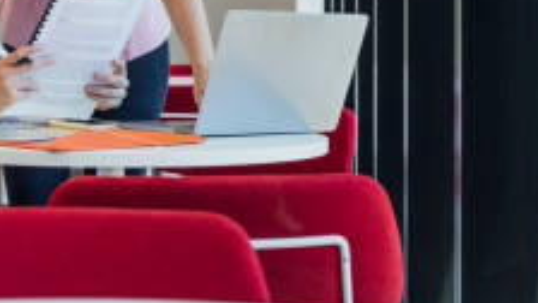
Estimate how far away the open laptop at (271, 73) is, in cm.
240.8
